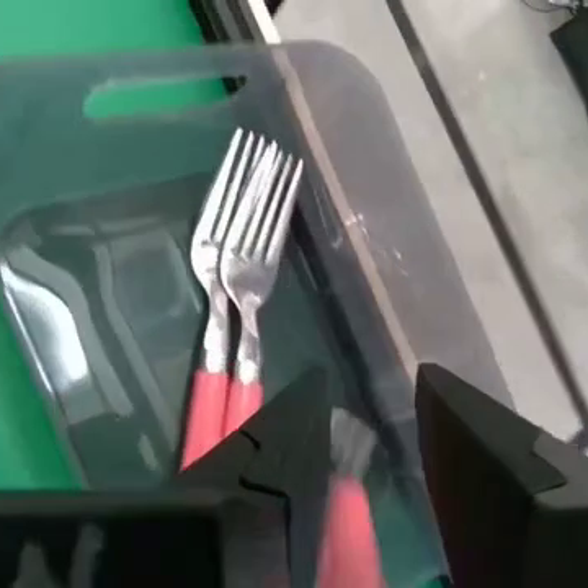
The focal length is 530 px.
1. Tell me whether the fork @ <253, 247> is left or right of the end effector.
left
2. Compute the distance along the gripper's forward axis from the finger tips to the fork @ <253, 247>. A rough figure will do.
11 cm
